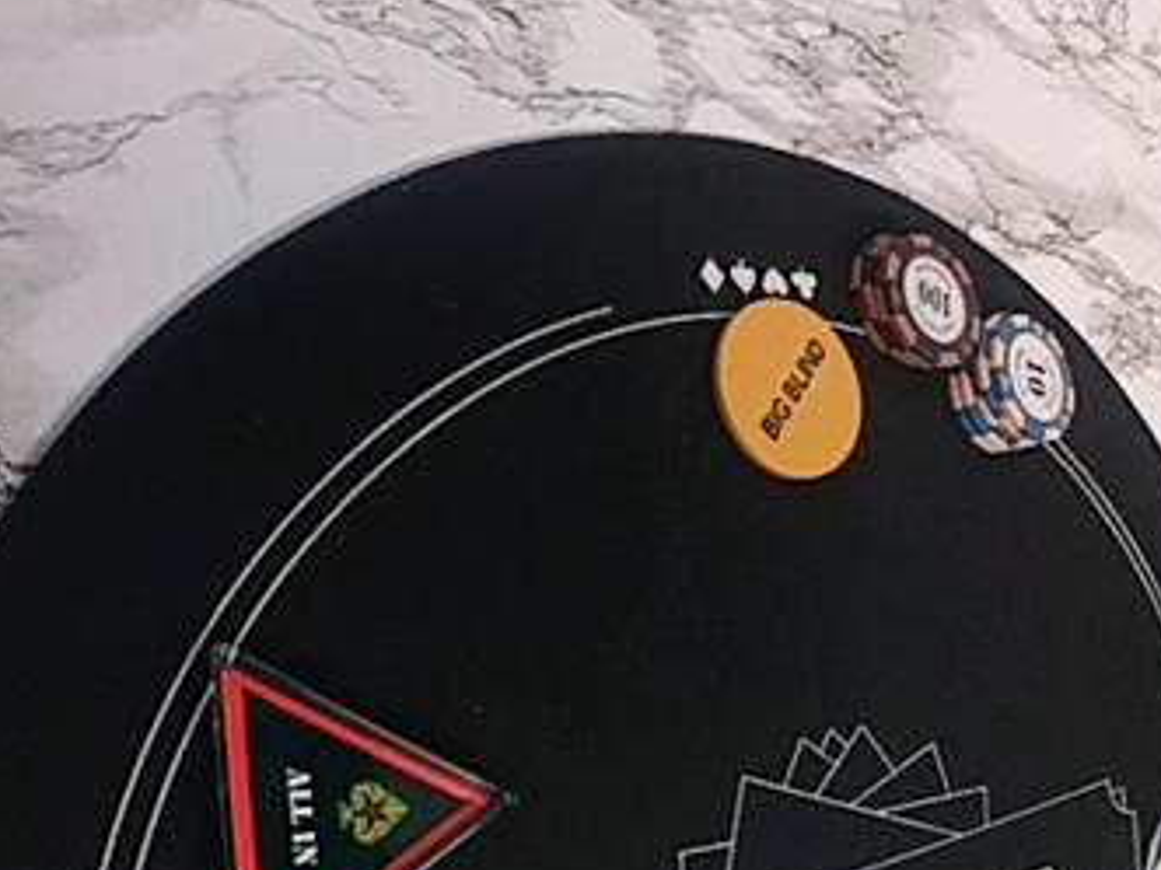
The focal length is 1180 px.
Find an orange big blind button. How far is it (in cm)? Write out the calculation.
Pixel: (788, 389)
Endpoints: (766, 303), (810, 479)
Size in pixels = √((810 - 766)² + (479 - 303)²) = 181 px
Real size ≈ 4.8 cm
Distance = focal length · real size / size in pixels = 1180 · 4.8 / 181 = 31.3 cm
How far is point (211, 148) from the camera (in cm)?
23.9
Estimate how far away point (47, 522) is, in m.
0.210
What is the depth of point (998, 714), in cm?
33.2
